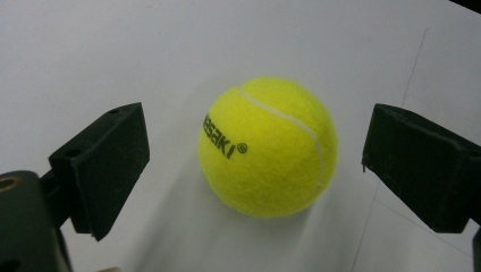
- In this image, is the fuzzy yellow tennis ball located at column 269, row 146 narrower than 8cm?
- Yes.
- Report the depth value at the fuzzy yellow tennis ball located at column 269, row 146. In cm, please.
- Approx. 9.1cm.
